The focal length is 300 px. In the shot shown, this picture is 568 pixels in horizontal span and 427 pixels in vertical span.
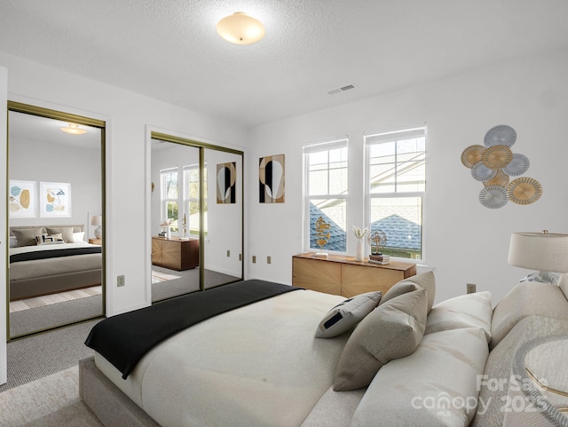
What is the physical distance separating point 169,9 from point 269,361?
2372 millimetres

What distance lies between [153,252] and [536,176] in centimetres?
428

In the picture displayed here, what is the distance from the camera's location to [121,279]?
11.5ft

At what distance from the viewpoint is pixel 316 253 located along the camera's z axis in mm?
4141

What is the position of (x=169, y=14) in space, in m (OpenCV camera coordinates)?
(-0.83, -1.44, 2.18)

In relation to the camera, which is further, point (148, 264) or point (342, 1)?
point (148, 264)

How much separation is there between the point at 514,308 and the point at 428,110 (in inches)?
106

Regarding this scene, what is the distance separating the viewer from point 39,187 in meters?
3.12

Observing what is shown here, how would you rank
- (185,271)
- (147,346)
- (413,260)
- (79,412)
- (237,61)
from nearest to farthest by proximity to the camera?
1. (147,346)
2. (79,412)
3. (237,61)
4. (413,260)
5. (185,271)

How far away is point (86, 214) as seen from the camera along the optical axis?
3.40 metres

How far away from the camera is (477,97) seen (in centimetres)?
310

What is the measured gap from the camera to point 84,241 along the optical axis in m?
3.43

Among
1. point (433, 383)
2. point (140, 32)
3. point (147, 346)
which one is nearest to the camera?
point (433, 383)

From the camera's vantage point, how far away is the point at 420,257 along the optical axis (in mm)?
3537

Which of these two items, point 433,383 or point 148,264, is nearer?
point 433,383

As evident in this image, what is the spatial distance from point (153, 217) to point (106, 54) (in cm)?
188

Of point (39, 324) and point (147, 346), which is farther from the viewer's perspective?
point (39, 324)

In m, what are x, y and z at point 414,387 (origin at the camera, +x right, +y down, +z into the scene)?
(0.39, 0.52, 0.89)

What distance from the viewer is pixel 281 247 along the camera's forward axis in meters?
4.70

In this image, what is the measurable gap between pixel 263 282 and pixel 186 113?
279 cm

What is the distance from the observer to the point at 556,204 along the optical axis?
2.73 meters

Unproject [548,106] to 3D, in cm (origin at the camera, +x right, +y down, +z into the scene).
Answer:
(244, -99, 277)

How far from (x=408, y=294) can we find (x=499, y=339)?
0.37 meters
